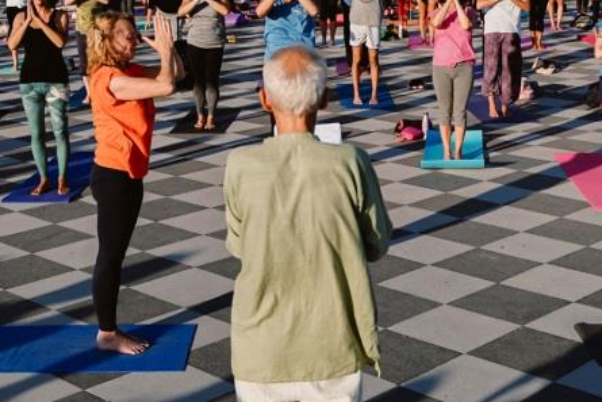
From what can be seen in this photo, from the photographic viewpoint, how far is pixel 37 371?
229 inches

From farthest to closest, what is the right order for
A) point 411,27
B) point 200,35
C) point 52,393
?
point 411,27 > point 200,35 > point 52,393

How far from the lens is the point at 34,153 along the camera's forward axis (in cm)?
948

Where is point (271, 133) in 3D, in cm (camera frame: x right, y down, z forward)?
(-34, -78, 1140)

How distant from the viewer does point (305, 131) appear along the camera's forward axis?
10.5ft

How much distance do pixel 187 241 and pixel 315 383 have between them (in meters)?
5.06

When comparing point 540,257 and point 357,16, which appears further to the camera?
point 357,16

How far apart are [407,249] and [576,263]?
1.28 m

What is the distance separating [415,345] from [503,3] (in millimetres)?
6958

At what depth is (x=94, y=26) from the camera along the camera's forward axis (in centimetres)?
606

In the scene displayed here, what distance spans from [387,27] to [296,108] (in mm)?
17529

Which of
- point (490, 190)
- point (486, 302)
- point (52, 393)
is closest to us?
point (52, 393)

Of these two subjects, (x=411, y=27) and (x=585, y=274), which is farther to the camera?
(x=411, y=27)

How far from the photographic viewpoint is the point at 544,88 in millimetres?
14842

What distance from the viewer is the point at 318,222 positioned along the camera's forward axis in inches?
125

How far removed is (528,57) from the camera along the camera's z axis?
1758 cm

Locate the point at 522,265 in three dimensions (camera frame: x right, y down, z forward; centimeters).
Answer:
(165, 48, 749)

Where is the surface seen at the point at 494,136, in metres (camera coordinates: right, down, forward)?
(2.31, -0.78, 11.89)

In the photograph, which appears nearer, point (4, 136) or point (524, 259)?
point (524, 259)

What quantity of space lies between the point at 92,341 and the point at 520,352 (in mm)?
2581

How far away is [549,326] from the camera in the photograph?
20.9 feet

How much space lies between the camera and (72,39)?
21296 millimetres

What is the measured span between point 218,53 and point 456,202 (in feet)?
13.6
